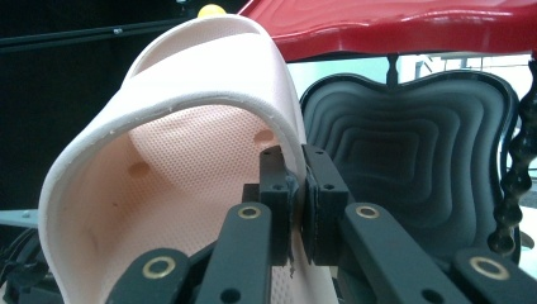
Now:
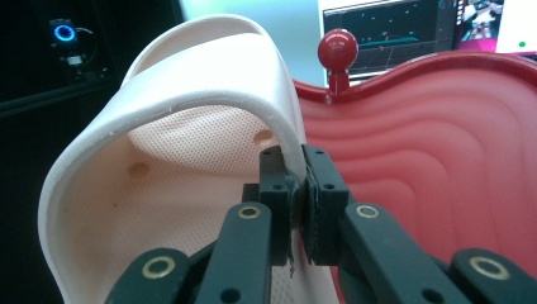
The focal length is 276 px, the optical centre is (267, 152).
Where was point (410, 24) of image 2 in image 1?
out of view
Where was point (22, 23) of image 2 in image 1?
out of view
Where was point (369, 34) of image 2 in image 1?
out of view
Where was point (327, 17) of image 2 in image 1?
out of view
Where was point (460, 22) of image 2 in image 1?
out of view
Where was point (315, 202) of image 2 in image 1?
on the gripper
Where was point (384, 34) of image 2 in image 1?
out of view
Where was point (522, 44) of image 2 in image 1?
out of view
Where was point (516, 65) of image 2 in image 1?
out of view
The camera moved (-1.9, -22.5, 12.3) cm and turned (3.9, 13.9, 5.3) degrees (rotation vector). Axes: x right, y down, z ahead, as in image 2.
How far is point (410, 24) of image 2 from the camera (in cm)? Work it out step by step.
Match in image 1: out of view, so can't triangulate
Depth by eye ≈ 141.0 cm
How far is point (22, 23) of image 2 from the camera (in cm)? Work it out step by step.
Match in image 1: out of view, so can't triangulate
Depth by eye ≈ 89.6 cm
